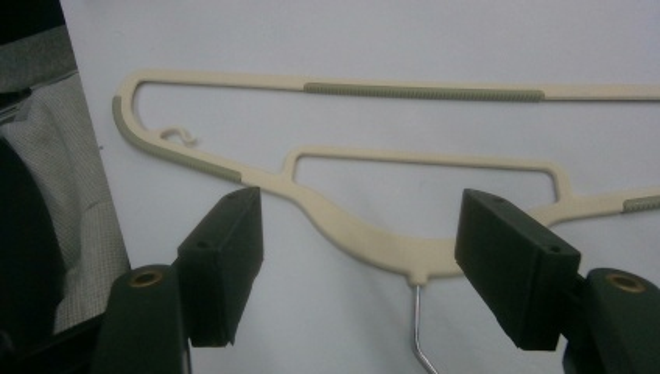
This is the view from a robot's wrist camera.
Can you tell me which is farther away, the spot at x=21, y=127 or the thin metal hook at x=416, y=312?
Answer:
the spot at x=21, y=127
Can you tell me which is farther away, the spot at x=556, y=122 or the spot at x=604, y=208?
Answer:
the spot at x=556, y=122
Can you tell me which is farther away, the spot at x=162, y=64 or the spot at x=414, y=109?
Answer:
the spot at x=162, y=64
